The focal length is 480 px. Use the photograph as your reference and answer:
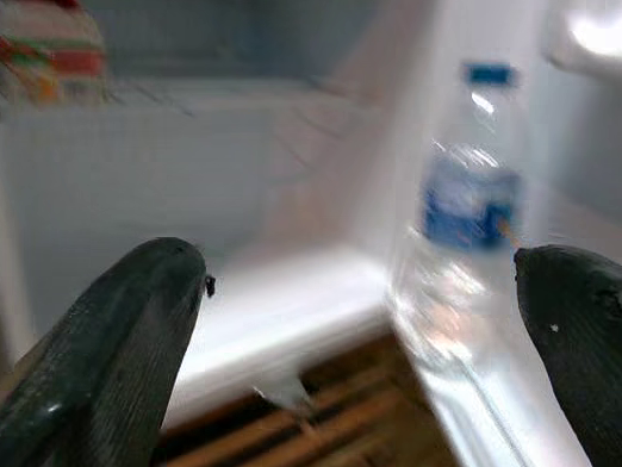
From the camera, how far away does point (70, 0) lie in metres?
0.361

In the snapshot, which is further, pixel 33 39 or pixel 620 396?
pixel 33 39

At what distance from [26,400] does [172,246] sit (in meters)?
0.038

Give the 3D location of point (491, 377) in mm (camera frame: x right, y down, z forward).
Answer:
(134, 106, 357)

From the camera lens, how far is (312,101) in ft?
1.859

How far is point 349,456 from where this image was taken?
1.326 ft

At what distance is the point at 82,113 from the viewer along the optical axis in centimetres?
39.9

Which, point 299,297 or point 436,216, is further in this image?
point 299,297

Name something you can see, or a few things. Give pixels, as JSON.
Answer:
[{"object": "water bottle", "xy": [461, 232]}]

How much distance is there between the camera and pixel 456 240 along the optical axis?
0.966 ft

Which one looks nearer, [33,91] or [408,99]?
[33,91]

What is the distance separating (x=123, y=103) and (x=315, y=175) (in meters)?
0.260

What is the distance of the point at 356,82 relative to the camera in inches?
20.50

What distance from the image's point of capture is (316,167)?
0.603 meters

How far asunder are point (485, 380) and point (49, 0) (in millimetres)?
429

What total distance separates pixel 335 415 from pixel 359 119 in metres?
0.307

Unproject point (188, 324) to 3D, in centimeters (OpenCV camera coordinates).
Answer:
(-2.4, 1.8, 9.5)

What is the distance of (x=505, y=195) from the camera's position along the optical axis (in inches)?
10.97
